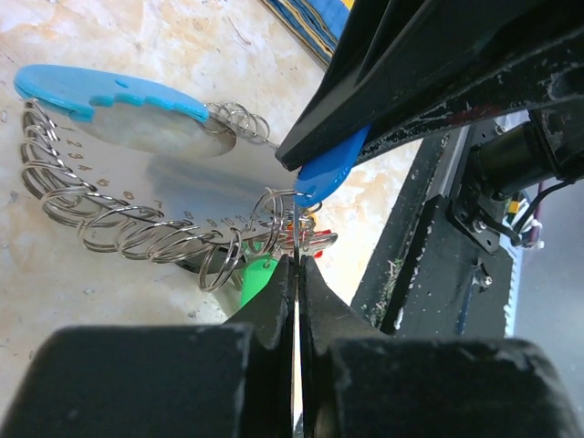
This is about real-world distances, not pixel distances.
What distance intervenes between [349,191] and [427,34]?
8.22 inches

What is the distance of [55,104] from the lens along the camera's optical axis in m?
0.12

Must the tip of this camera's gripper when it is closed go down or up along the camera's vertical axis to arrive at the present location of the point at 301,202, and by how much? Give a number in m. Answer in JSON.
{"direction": "up", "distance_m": 0.024}

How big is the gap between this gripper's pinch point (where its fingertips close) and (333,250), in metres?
0.11

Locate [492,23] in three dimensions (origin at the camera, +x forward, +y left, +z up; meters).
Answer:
(0.072, -0.040, 0.040)

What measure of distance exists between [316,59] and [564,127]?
21.9cm

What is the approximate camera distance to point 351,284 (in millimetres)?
255

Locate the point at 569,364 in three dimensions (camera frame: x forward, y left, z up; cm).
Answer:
(36.5, -28.3, -15.0)

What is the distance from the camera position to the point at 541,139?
0.32 m

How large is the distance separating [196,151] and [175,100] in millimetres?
34

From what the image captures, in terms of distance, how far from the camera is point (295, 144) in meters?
0.11

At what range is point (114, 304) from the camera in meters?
0.17

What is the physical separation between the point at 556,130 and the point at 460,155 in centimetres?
9.8

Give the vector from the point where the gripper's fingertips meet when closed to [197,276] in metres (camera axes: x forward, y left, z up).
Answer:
(0.049, 0.056, -0.012)

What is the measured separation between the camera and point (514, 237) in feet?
1.15

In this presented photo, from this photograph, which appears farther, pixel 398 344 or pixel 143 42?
pixel 143 42

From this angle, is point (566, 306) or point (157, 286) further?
point (566, 306)

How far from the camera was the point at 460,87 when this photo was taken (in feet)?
0.28

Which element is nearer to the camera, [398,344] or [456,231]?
[398,344]

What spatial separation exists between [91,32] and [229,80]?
88 millimetres

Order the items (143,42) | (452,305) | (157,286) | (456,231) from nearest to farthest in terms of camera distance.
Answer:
1. (157,286)
2. (143,42)
3. (452,305)
4. (456,231)

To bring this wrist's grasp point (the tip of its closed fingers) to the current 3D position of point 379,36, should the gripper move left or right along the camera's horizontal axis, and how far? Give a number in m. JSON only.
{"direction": "right", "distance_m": 0.021}

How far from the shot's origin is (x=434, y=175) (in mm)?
386

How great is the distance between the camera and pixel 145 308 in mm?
179

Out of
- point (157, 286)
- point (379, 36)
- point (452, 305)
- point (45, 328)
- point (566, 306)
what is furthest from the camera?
point (566, 306)

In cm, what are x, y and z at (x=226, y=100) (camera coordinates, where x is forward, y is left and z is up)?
(24.9, 4.9, 8.3)

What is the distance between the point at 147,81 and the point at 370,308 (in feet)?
0.72
